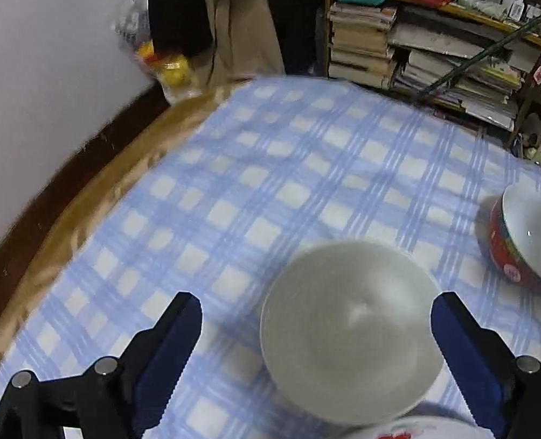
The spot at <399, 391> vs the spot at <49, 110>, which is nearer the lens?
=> The spot at <399, 391>
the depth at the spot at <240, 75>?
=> 105.6 centimetres
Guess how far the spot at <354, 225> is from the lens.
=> 32.4 centimetres
